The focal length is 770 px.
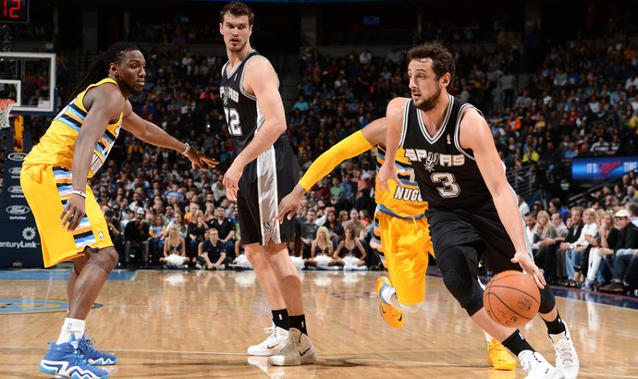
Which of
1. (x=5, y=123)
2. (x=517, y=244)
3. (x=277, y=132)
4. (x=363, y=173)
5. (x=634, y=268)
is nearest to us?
(x=517, y=244)

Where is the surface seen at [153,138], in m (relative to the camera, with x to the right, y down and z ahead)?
(-1.11, -0.35, 5.18)

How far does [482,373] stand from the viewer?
446 cm

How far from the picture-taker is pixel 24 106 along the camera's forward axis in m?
12.7

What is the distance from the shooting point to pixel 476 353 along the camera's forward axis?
521cm

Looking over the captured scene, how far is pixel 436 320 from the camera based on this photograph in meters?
7.00

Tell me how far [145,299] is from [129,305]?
23.9 inches

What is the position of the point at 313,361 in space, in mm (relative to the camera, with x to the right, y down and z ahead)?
(-32, 1079, 4809)

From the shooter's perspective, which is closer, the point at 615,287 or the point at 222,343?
the point at 222,343

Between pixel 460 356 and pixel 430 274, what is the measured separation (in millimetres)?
8274

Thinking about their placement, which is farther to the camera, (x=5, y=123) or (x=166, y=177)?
(x=166, y=177)

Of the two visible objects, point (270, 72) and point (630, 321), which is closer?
point (270, 72)

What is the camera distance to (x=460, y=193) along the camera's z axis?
14.0ft

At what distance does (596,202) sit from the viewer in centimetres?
1393

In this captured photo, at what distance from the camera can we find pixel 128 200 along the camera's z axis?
16.5m

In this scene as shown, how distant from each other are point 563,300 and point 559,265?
256 cm

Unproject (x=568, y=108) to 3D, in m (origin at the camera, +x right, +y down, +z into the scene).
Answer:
(6.08, -1.97, 18.73)

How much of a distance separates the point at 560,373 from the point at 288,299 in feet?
5.93

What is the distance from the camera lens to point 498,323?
12.8 feet

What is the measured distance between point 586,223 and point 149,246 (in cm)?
772

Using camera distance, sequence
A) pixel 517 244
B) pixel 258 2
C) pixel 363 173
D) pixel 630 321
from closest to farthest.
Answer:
pixel 517 244
pixel 630 321
pixel 363 173
pixel 258 2

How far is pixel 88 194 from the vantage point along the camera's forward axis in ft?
14.5

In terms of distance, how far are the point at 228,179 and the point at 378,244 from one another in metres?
1.53
